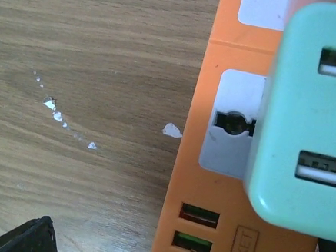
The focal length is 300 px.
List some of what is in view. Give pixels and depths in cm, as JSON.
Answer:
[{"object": "orange power strip", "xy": [194, 179], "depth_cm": 9.5}]

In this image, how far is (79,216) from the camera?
139 millimetres

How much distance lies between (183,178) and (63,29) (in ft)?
0.338

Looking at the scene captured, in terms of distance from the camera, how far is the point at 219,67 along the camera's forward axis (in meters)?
0.098

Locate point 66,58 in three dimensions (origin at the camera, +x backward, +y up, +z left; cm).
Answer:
(-15.0, 3.3, 5.0)

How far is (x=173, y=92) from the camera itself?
13.4 cm

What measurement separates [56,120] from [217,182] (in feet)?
0.297

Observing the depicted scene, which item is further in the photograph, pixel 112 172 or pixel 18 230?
pixel 112 172

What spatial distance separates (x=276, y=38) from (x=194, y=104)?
0.033 m

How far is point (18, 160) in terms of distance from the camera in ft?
0.494

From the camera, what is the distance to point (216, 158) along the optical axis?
3.70 inches

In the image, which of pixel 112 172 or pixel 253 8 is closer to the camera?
pixel 253 8

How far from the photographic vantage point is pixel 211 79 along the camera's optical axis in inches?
3.86

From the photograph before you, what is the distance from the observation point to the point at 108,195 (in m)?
0.137

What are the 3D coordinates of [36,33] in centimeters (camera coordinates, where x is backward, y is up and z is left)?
(-15.7, 4.7, 6.6)

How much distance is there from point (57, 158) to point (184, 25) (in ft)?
0.282

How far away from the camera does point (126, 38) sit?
143 mm
